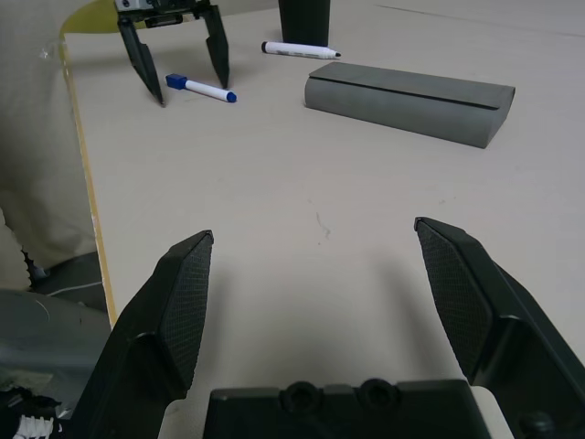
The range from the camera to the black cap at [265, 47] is 47.2 centimetres.
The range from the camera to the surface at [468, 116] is 24.9 centimetres.
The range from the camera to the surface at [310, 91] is 31.3 centimetres.
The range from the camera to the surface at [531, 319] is 7.5 centimetres.
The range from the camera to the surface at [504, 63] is 40.7 centimetres.
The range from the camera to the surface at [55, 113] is 102.2 centimetres.
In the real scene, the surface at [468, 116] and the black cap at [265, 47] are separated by 31.2 centimetres, point to point.
